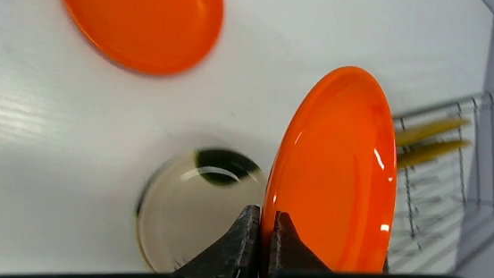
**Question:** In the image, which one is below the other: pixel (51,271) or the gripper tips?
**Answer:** Pixel (51,271)

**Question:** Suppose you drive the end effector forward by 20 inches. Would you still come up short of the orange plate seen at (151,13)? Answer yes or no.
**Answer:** No

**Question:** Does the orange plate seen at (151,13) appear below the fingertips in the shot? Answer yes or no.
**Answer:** No

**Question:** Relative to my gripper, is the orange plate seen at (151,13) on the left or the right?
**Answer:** Left

